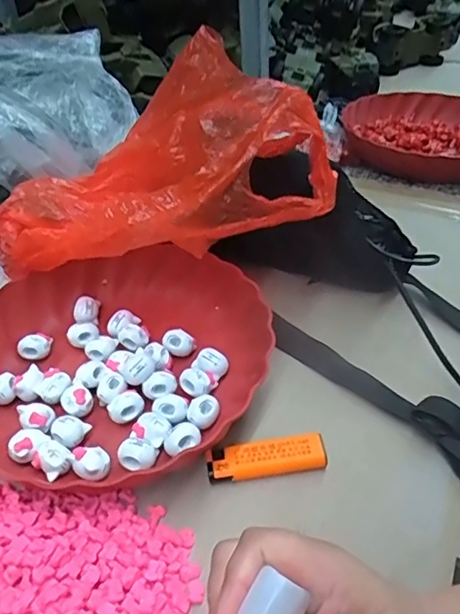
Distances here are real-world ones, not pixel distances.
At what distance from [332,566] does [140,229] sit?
27.2cm

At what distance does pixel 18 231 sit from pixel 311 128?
25.9cm

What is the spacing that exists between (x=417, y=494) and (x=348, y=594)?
156 millimetres

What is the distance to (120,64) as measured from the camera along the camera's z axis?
2.598 ft

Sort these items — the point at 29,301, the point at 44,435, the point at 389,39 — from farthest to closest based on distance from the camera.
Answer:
the point at 389,39 > the point at 29,301 > the point at 44,435

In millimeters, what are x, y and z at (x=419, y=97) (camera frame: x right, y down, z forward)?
(291, -321, 831)

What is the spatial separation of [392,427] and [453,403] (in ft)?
0.167

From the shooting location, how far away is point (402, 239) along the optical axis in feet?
1.624

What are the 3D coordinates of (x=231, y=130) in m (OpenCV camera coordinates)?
(0.001, -0.135, 0.415)

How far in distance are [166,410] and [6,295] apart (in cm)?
18.6

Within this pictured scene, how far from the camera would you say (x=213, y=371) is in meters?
0.419

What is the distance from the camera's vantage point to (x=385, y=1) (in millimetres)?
1335

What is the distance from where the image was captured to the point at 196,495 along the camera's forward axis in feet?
1.163

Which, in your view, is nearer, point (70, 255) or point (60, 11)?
point (70, 255)

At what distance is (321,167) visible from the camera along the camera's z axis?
1.405ft

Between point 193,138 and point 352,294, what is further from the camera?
point 352,294

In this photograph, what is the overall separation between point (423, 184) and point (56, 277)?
18.79 inches

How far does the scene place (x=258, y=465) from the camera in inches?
14.11

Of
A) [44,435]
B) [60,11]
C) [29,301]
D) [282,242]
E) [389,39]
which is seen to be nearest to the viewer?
[44,435]

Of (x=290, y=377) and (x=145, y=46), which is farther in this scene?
(x=145, y=46)

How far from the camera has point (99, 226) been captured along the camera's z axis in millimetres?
420

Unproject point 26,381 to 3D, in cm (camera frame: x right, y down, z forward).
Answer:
(-15.8, 5.8, 41.8)

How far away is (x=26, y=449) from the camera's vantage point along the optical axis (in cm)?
37.1
